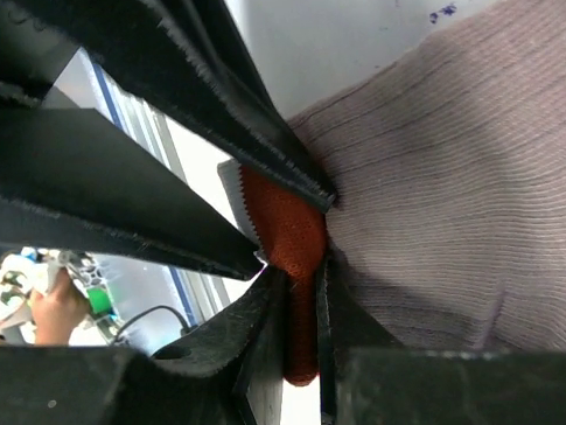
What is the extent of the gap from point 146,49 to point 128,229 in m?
0.040

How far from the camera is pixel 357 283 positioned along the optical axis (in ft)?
0.437

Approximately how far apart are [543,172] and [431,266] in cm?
4.1

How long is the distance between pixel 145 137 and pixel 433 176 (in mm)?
212

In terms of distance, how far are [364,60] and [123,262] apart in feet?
1.486

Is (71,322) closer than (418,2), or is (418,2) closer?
(418,2)

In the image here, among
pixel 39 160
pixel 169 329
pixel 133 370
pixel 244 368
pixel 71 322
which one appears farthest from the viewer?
pixel 71 322

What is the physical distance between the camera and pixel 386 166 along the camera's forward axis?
111 mm

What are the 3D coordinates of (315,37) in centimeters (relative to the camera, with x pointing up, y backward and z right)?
(4.7, -12.4, 0.9)

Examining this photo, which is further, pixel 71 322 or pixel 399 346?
pixel 71 322

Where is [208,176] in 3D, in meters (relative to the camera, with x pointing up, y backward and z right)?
(0.017, -0.222, -0.035)

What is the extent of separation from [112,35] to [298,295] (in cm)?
8.1

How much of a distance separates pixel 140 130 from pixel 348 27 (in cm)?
19.5

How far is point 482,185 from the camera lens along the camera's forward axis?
0.300 ft

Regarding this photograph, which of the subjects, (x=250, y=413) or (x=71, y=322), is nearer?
(x=250, y=413)

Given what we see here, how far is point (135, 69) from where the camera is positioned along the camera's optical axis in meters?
0.082

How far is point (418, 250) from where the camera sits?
0.113m

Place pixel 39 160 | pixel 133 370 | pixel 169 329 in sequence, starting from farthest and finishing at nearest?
pixel 169 329
pixel 39 160
pixel 133 370

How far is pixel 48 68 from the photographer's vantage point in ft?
0.415

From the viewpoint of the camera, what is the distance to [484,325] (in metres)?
0.104

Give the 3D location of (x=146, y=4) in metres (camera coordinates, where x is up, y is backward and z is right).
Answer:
(0.034, -0.076, -0.022)

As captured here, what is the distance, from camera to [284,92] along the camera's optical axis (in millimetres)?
145

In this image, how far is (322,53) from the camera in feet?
0.404
